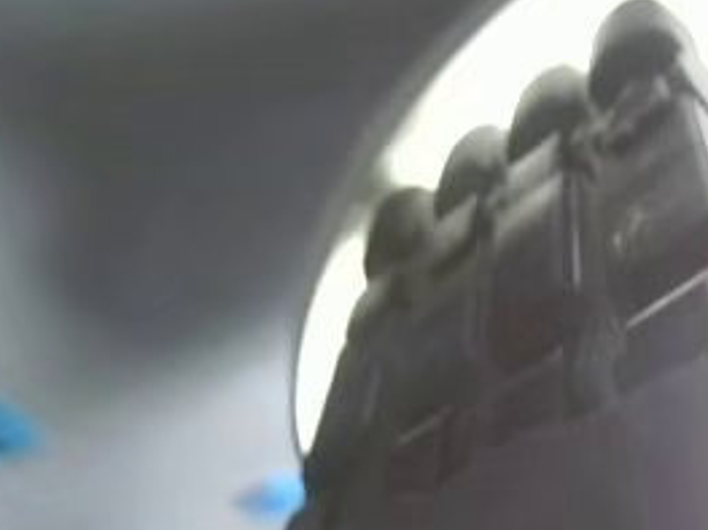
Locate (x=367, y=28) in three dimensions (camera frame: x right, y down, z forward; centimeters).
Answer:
(0.3, -5.1, 19.9)

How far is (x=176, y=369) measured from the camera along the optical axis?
327mm

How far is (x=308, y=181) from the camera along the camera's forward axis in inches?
9.60

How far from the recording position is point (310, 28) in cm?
19.3

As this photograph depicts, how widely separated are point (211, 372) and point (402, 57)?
17.1cm

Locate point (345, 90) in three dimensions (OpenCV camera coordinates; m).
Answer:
(-0.002, -0.041, 0.215)

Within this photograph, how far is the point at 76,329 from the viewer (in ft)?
0.902

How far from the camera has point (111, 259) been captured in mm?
246

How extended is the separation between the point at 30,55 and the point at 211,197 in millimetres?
69

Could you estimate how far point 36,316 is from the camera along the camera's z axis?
0.260 m

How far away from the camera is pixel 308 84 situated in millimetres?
208

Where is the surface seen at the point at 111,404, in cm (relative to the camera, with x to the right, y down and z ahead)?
(-9.3, 5.4, 33.5)

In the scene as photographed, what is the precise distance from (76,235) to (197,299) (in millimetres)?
59

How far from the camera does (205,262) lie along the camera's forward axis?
26.4 centimetres

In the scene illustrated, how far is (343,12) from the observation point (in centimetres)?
19.2
